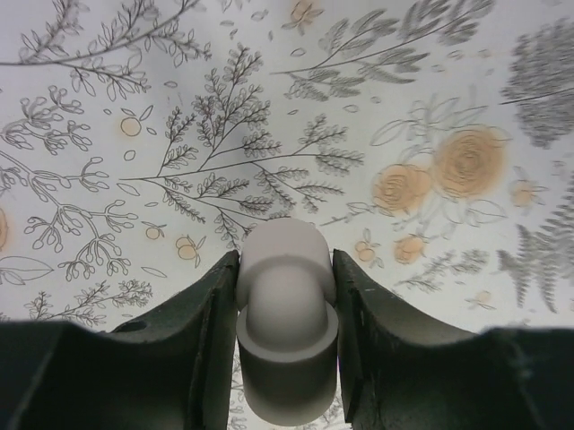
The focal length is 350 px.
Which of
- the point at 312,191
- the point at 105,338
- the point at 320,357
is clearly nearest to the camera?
the point at 105,338

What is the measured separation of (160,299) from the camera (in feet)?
0.645

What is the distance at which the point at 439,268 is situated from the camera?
0.697 ft

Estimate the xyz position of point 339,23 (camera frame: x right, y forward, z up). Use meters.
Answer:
(0.022, 0.162, 0.089)

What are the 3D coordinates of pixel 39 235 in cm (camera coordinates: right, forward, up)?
(-12.8, 17.7, -1.0)

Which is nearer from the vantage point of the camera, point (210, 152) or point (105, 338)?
point (105, 338)

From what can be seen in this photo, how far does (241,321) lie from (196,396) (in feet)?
0.121

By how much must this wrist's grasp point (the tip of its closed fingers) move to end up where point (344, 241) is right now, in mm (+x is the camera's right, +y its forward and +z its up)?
(32, 50, 5)

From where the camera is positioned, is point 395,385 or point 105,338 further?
point 395,385

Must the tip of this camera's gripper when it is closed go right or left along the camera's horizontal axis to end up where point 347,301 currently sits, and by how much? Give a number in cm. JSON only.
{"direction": "right", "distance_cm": 1.9}

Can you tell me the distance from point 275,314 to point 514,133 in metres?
0.169

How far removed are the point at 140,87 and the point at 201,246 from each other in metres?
0.084

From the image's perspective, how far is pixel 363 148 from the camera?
0.599 feet

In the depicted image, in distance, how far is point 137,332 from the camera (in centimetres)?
6.9

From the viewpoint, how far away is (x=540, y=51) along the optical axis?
0.177m

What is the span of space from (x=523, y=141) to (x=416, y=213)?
7.0cm

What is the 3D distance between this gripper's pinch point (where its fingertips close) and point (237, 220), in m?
0.050

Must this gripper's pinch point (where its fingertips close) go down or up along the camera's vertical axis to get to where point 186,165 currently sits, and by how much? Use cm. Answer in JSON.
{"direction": "up", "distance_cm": 4.5}

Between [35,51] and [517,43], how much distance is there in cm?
22.6

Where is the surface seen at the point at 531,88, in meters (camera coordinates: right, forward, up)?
(0.126, 0.183, 0.067)

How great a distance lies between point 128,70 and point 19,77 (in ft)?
0.153

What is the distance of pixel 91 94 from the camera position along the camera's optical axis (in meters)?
0.159

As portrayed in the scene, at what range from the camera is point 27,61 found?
5.97 inches

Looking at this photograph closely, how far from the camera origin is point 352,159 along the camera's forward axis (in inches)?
7.23

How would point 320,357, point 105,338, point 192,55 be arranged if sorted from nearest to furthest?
point 105,338 → point 320,357 → point 192,55

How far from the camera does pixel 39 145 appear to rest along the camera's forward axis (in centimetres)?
16.3

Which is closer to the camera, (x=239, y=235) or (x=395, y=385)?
(x=395, y=385)
